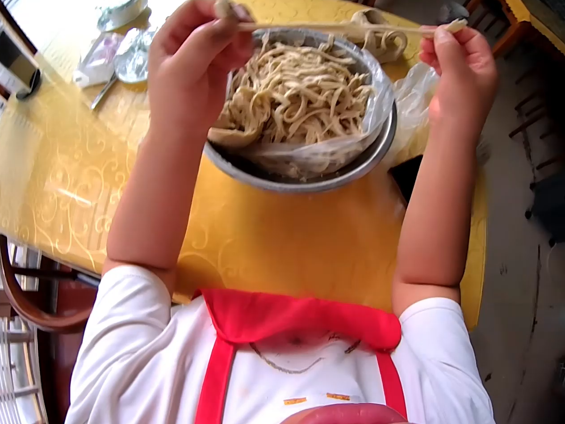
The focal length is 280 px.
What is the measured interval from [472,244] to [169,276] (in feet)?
1.576

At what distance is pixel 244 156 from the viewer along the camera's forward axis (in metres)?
0.369

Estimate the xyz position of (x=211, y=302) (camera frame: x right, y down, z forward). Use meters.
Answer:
(-0.074, 0.093, 0.268)

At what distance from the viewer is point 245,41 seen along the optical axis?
168mm

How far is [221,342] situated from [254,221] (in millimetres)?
196

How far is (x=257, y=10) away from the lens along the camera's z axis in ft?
1.581

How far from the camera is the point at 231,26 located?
14.6 cm

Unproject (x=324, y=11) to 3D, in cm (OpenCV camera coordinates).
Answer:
(8.5, -44.4, 48.1)

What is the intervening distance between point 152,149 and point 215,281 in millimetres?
220

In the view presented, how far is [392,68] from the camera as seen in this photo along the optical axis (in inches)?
18.26

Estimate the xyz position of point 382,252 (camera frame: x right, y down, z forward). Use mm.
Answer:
(146, 60, 381)

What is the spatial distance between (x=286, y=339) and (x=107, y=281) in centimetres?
19.7

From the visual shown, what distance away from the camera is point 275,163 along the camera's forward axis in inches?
13.96

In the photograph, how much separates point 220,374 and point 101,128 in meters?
0.454

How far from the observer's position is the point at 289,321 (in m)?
0.245

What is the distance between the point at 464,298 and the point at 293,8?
67.2cm

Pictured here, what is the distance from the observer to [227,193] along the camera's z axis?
393mm

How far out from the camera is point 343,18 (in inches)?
18.87
